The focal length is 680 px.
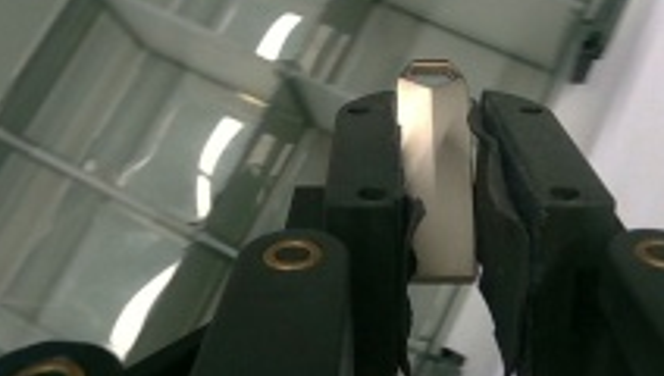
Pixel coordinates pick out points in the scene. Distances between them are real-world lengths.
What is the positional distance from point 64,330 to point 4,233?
0.120ft

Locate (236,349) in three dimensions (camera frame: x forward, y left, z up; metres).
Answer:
(0.063, 0.008, -0.015)

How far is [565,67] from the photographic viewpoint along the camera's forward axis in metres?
0.180

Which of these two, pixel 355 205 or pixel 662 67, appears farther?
pixel 662 67

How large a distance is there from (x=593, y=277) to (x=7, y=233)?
19.3 cm

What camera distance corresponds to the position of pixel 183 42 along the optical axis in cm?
20.4

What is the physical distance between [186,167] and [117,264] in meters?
0.036

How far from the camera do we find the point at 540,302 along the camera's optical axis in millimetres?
79

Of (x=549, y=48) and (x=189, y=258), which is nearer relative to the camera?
(x=189, y=258)

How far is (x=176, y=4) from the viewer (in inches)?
9.35

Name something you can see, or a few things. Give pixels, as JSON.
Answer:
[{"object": "box", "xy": [195, 70]}]

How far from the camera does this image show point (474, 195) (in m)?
0.097

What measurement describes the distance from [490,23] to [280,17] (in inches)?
2.81

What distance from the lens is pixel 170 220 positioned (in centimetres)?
21.6

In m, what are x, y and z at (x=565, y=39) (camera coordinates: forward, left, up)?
(0.185, -0.065, 0.042)

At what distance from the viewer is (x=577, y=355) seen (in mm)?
83

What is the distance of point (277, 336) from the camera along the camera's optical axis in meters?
0.064
